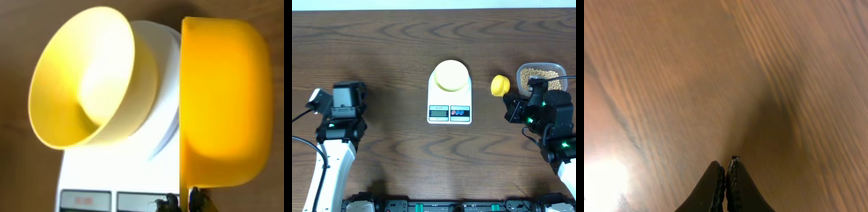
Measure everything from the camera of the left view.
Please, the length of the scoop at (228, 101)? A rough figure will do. Approx. 0.05 meters
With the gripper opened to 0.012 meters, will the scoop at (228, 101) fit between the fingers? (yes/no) No
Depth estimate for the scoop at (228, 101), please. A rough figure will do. Approx. 0.10 meters
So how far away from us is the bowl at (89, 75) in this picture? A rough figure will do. Approx. 0.32 meters
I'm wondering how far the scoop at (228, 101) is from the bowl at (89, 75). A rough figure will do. Approx. 0.25 meters
